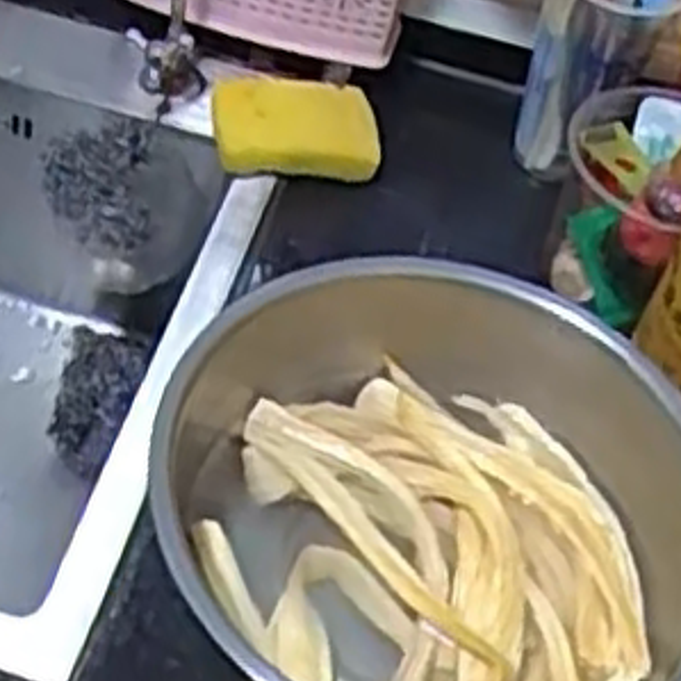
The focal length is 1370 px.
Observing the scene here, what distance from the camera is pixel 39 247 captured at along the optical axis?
0.911 m

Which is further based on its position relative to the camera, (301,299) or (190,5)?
(190,5)

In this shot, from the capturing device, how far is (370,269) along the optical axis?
0.656 metres

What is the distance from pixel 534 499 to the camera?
653 millimetres

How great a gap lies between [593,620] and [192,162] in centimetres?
35.7

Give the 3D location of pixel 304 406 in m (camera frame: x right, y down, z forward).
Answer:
(-0.018, 0.031, 0.668)

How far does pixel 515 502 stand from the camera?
25.69 inches

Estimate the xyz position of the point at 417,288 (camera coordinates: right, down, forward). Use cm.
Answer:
(3.7, -2.6, 66.5)

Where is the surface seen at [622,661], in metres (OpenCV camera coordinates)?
(0.117, 0.133, 0.599)

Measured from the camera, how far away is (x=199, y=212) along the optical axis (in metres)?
0.815

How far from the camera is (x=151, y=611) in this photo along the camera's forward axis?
2.033 feet

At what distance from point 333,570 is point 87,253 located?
0.861ft

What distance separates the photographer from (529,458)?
666 millimetres

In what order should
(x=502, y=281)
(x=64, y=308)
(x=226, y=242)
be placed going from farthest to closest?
(x=64, y=308)
(x=226, y=242)
(x=502, y=281)

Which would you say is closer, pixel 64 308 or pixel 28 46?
pixel 28 46

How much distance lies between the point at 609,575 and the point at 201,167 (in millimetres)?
341

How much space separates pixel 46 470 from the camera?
0.901 m

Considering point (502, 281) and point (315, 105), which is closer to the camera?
point (502, 281)

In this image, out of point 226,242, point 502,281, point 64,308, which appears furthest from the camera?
point 64,308

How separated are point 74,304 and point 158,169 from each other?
15.3 cm

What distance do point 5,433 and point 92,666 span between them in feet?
1.101

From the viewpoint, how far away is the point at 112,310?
0.925 metres

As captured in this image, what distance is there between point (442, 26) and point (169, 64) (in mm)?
176
